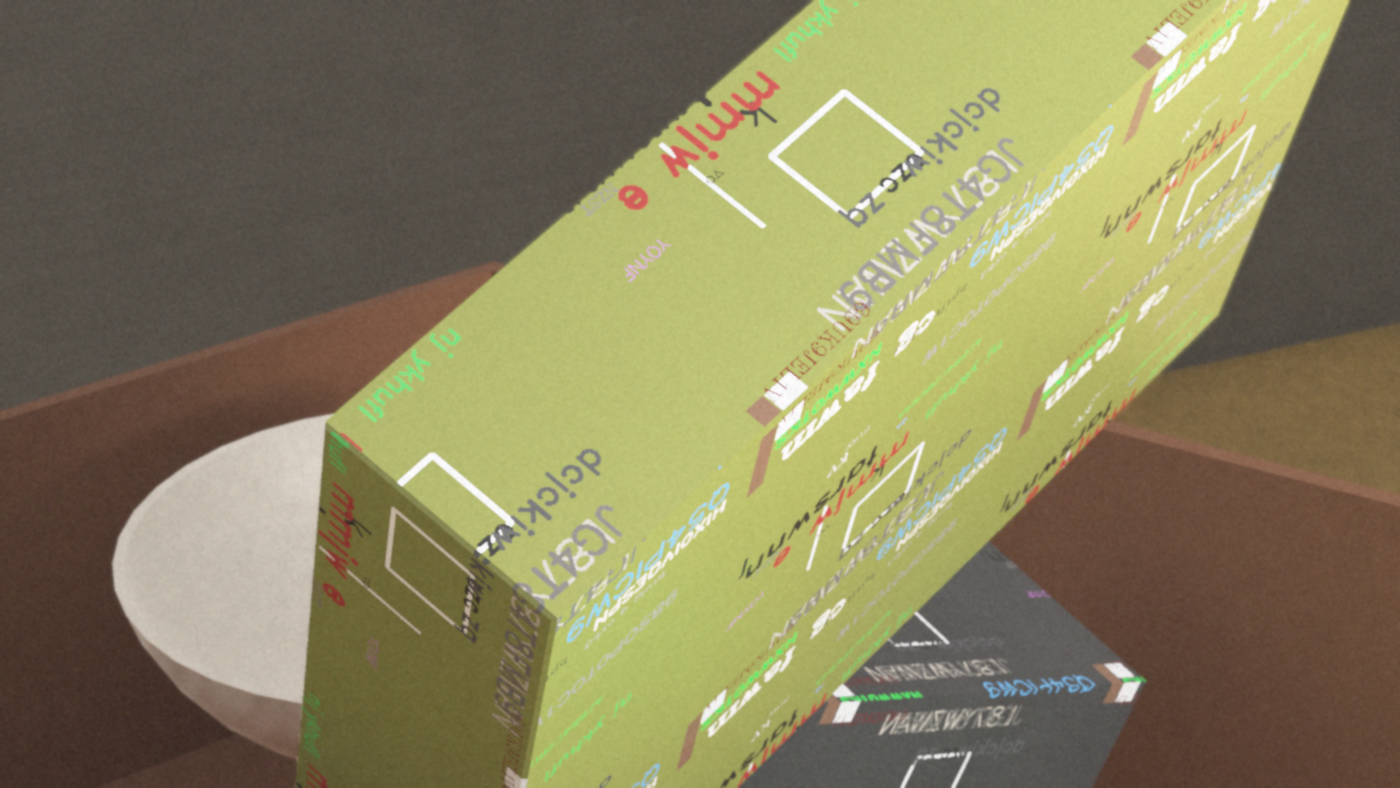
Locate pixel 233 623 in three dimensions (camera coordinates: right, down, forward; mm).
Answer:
(-128, 63, 1136)

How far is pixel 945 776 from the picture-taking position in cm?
100.7

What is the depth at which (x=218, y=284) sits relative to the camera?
342.6 cm

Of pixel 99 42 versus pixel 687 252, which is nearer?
pixel 687 252

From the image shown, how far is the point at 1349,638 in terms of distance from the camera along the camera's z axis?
3.454 ft

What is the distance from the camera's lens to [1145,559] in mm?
1097

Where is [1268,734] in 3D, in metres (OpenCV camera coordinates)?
(0.148, 0.089, 1.081)

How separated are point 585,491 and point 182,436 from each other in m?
0.490

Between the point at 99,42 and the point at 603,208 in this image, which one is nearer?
the point at 603,208

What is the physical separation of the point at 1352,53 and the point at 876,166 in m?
3.194

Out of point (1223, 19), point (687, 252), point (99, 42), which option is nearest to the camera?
point (687, 252)

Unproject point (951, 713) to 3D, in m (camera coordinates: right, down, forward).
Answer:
(0.060, 0.076, 0.993)

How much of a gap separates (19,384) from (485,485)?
2701 mm

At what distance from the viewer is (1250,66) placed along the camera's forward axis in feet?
2.771

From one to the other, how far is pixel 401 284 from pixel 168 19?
0.316 metres

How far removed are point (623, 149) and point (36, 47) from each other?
1.761 ft

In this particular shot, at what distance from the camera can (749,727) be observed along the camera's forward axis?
87.3cm

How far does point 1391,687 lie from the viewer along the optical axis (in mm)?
1047

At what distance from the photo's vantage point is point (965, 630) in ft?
3.356

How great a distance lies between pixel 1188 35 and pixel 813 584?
136mm

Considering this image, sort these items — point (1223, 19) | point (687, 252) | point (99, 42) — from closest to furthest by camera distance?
point (687, 252) < point (1223, 19) < point (99, 42)

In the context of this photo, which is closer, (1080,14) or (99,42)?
(1080,14)

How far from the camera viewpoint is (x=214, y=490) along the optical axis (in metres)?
1.147
